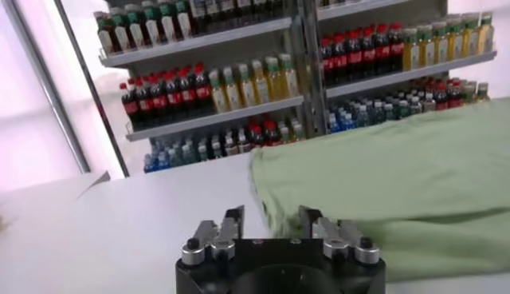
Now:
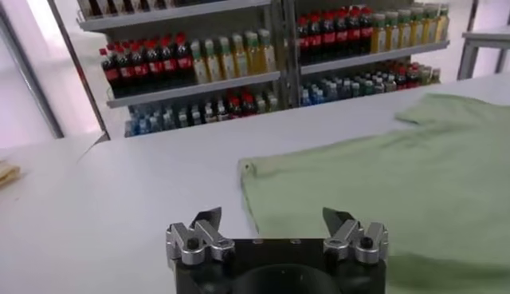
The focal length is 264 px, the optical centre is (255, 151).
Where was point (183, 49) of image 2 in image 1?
[201, 78]
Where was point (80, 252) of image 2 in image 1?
out of view
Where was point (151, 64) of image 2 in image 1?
[169, 95]
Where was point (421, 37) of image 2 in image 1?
[461, 50]
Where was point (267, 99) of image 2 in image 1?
[290, 125]
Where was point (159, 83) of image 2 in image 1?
[178, 114]
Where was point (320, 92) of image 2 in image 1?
[349, 115]
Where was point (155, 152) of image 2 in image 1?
[152, 196]
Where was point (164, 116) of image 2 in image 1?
[183, 147]
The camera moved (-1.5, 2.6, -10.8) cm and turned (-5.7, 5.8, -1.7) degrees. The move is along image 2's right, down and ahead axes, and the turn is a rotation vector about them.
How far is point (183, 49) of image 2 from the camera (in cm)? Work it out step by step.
In image 1: (201, 78)
Lens distortion: small
Corrected for the turn = (201, 78) rotated by (5.7, -5.8, 1.7) degrees = (173, 44)
Disparity in x = 173 − 183 = -10 px
Pixels from centre = 173 − 255 = -82 px
Depth = (focal length × move right − pixels from centre × move ahead) ÷ disparity = (264 × (-1.5) − (-82) × (-10.8)) ÷ (-10) = (-396 − 885.6) ÷ (-10) = -1281.6 ÷ (-10) = 128.2 cm
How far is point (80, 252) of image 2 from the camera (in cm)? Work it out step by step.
In image 1: out of view, so can't triangulate
Estimated depth ≈ 31.8 cm
